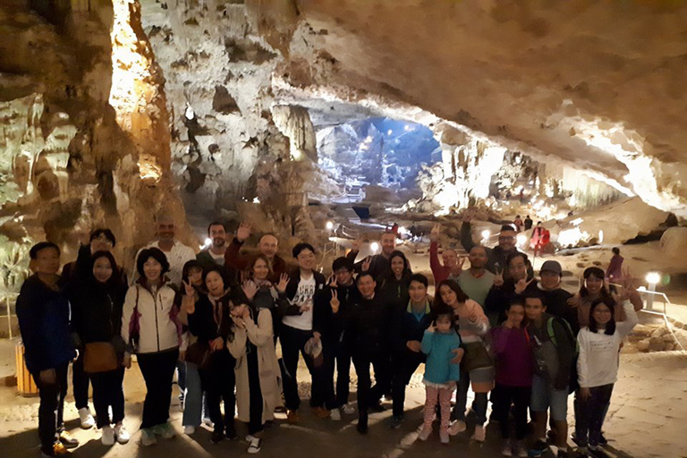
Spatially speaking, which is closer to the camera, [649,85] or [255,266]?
[255,266]

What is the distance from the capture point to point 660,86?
7.53m

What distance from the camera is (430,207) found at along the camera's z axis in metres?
28.4

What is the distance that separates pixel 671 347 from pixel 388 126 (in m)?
59.3

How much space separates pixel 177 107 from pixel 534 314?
15.0m

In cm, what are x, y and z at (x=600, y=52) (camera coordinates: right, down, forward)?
(405, -278, 741)

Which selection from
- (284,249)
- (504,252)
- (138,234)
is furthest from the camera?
(284,249)

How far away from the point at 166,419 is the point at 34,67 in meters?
5.65

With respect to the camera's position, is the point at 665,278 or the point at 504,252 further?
the point at 665,278

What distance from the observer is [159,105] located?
9.96 m

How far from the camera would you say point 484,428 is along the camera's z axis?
13.9ft

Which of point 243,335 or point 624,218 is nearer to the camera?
point 243,335

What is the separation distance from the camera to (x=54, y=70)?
7.02 meters

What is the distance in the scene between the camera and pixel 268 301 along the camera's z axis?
4.07m

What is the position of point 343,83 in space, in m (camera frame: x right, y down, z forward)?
(-0.02, -4.99, 16.17)

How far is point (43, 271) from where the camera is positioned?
11.6 ft

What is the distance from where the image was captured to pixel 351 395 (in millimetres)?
5277

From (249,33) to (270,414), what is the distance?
11.5m

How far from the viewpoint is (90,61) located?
7500 millimetres

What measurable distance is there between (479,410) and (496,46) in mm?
6931

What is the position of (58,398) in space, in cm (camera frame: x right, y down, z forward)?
(-233, 139, 385)

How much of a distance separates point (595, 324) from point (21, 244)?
7.04 metres

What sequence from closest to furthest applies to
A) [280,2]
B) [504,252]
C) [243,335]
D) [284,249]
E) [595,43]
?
[243,335] < [504,252] < [595,43] < [280,2] < [284,249]
